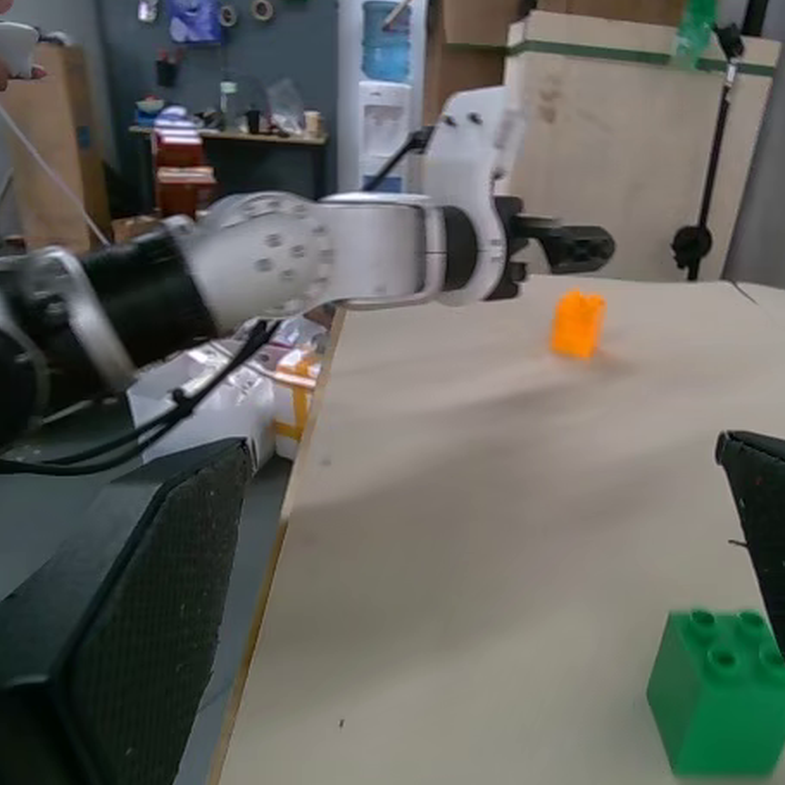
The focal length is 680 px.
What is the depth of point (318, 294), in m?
0.319
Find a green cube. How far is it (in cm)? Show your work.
Location: (723, 689)
Edges: (724, 613), (724, 777)
Span in the image = 777 - 613 = 164 px
Physical span ≈ 4.8 cm
Distance from the camera = focal length * physical span / span in the image = 680 * 4.8 / 164 = 19.9 cm
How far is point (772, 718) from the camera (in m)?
0.193
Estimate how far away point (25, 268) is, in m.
0.262
